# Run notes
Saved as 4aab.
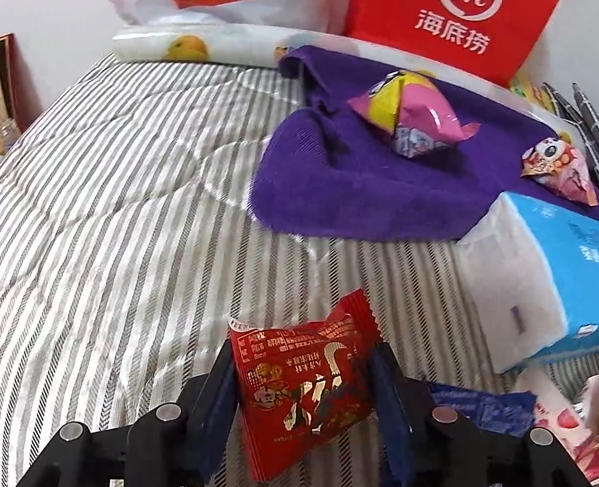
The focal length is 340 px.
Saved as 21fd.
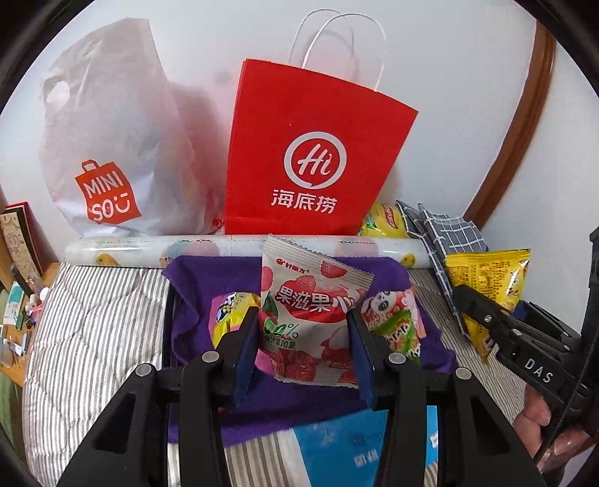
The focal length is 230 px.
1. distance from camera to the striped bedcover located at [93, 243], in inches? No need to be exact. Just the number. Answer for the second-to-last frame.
6
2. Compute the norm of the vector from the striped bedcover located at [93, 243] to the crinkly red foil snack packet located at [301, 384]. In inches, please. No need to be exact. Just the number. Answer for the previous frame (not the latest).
5
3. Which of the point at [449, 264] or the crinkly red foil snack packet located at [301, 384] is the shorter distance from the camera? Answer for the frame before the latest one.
crinkly red foil snack packet located at [301, 384]
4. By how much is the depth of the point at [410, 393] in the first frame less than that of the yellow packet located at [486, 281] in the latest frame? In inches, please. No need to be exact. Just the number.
2
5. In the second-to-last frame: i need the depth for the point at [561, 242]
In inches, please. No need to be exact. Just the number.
5
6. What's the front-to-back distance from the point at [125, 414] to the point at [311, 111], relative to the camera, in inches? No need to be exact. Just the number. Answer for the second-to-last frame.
3
